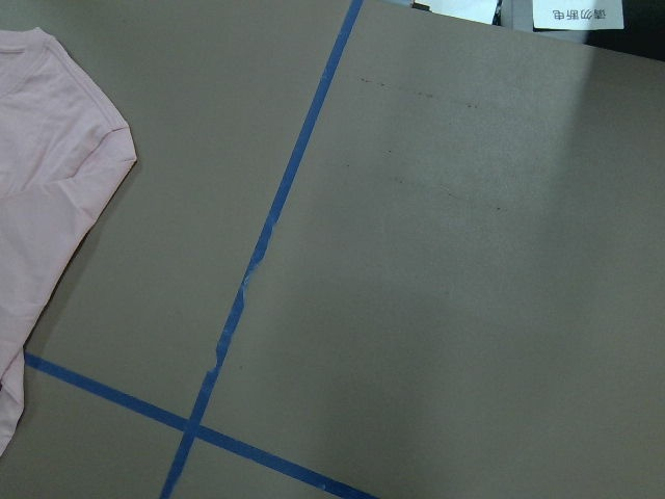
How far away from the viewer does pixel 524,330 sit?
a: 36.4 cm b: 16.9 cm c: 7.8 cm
a
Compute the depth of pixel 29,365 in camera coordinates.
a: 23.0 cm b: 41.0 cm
b
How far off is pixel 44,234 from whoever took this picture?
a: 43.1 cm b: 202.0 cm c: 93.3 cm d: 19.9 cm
a
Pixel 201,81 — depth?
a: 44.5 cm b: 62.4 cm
a
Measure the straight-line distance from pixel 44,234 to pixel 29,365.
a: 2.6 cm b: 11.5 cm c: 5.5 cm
b
